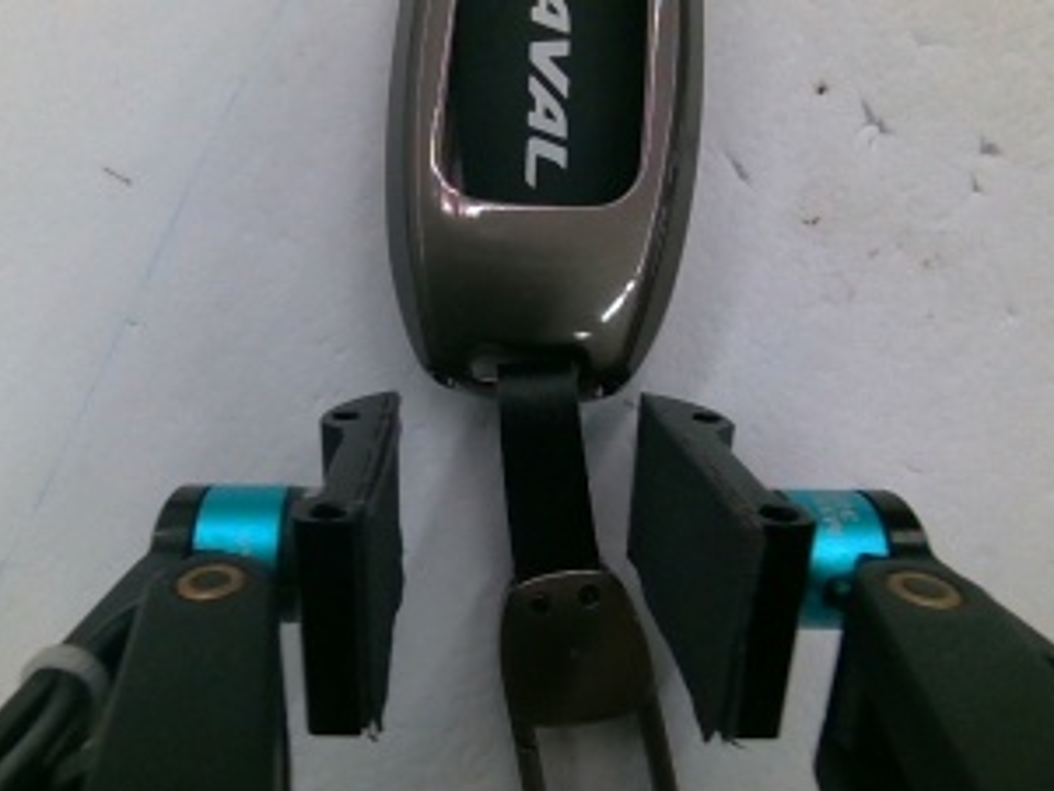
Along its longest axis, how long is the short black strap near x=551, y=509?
2.6 cm.
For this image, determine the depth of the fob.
9.7 cm.
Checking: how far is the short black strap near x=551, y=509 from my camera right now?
8.9 cm.
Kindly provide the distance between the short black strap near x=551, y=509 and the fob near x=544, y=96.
5.3 cm.
